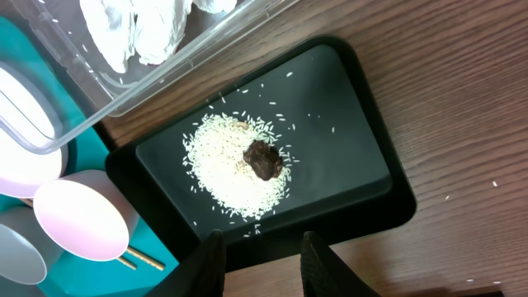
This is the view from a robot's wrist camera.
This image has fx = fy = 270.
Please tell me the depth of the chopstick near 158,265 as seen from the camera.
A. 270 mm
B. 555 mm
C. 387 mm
C. 387 mm
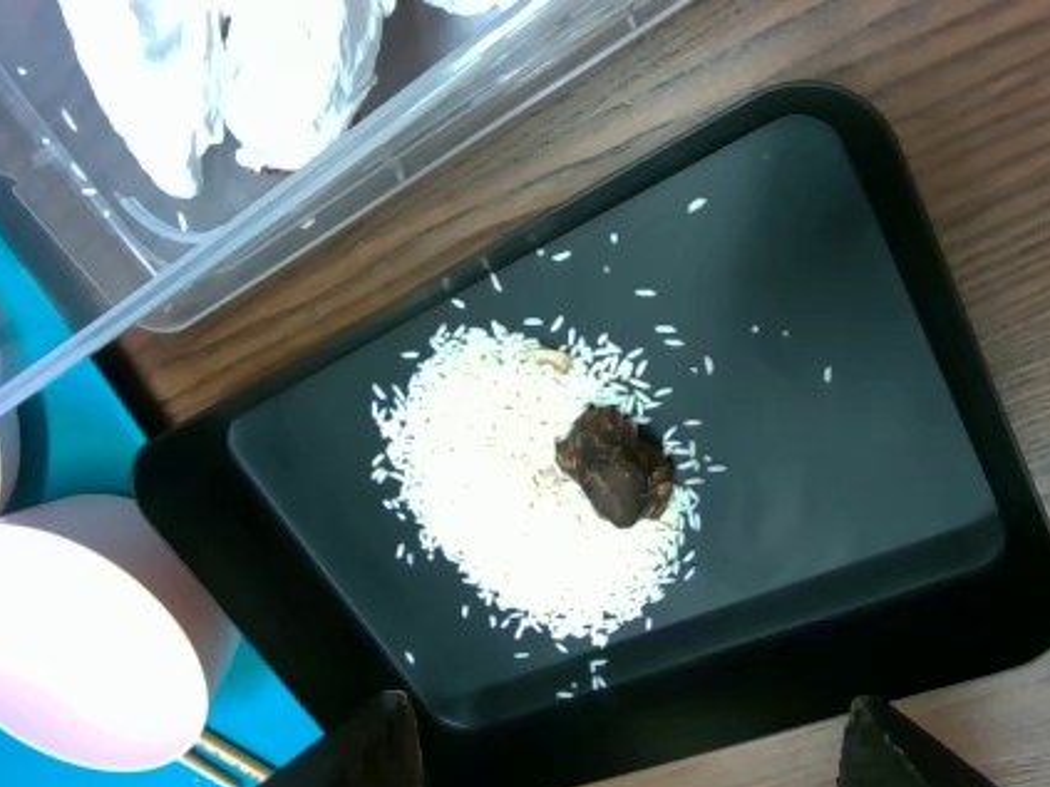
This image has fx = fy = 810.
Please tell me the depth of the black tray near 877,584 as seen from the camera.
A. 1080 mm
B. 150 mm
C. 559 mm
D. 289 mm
D. 289 mm
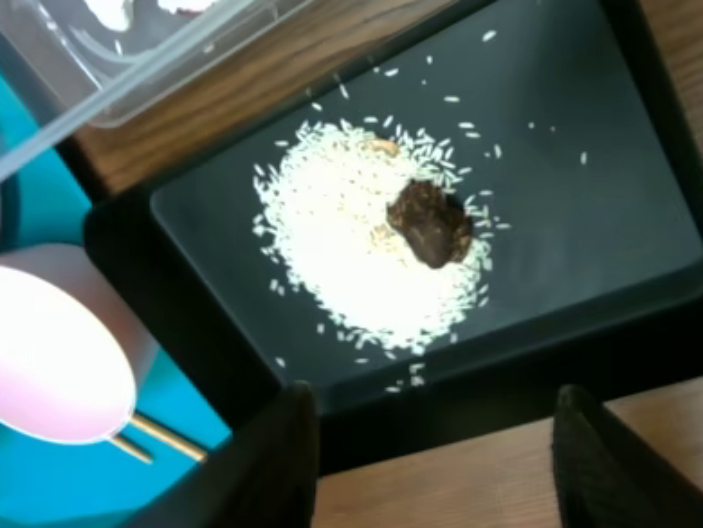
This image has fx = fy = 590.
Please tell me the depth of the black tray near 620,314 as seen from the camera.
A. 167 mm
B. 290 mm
B. 290 mm
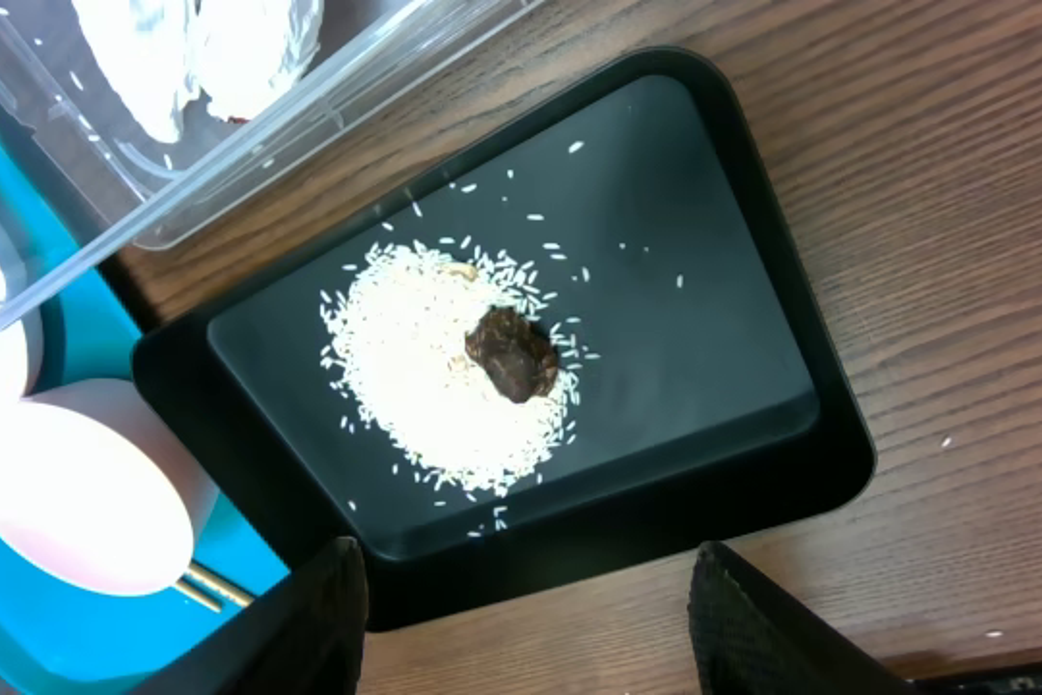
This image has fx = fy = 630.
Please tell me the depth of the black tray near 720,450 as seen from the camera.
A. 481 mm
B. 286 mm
B. 286 mm
